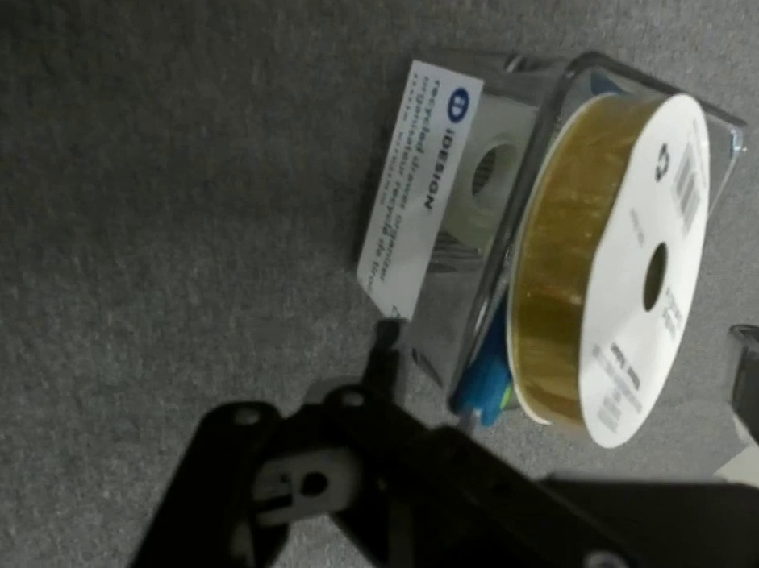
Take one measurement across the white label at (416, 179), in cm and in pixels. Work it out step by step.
Actual size ≈ 7.6 cm
Endpoints: (378, 307), (449, 70)
Size in pixels = √((449 - 378)² + (307 - 70)²) = 247 px
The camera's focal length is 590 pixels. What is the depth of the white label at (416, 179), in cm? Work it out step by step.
Distance from the camera = focal length · actual size / size in pixels = 590 · 7.6 / 247 = 18.2 cm
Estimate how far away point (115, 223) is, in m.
0.16
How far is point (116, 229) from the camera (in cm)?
16.2
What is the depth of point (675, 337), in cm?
19.6
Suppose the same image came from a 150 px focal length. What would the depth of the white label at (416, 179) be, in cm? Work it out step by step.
Distance from the camera = focal length · actual size / size in pixels = 150 · 7.6 / 247 = 4.6 cm
